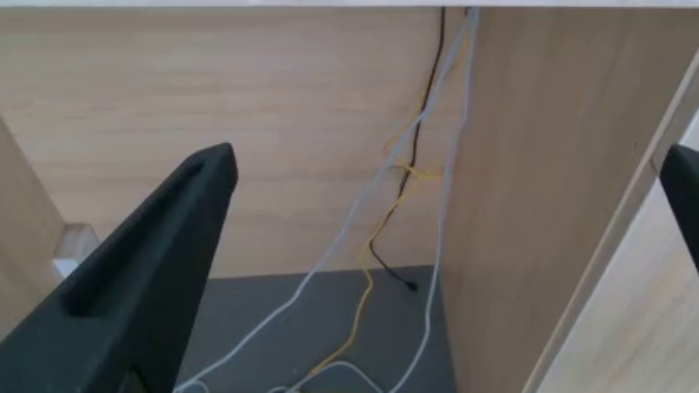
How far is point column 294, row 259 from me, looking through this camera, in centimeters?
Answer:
From where the picture was taken, point column 294, row 259 is about 120.7 cm away.
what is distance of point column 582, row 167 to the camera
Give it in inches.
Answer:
The distance between the lens and point column 582, row 167 is 19.0 in.
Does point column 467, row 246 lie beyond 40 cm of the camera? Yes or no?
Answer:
yes
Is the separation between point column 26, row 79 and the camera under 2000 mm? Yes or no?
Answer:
yes
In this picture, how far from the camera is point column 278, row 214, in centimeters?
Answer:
The range from the camera to point column 278, row 214 is 109.6 cm.
